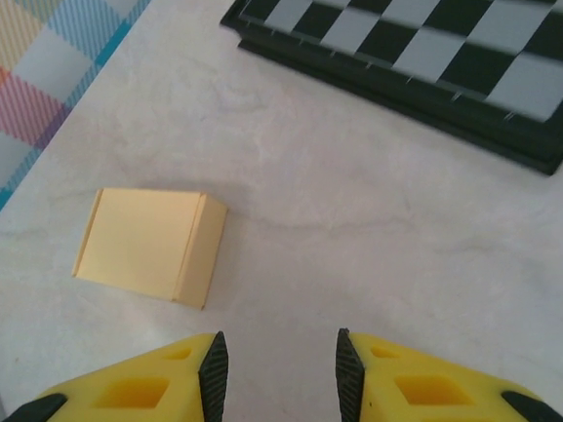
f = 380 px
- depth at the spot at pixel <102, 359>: 404 mm.
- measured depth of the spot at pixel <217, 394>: 85 mm.
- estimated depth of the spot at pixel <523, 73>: 267 mm.
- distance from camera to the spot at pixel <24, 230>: 540 mm.
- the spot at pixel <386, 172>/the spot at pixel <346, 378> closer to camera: The spot at pixel <346, 378>.
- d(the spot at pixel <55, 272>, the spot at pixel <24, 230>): 110 mm.
